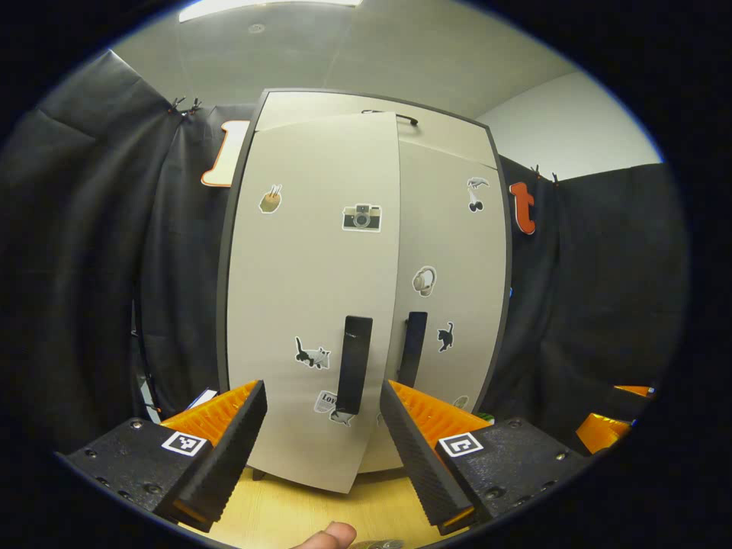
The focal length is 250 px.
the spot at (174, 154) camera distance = 55.6cm
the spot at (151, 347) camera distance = 53.6cm
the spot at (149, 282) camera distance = 54.4cm
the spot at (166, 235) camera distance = 57.4cm
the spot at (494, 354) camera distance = 39.4cm
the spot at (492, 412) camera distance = 88.3cm
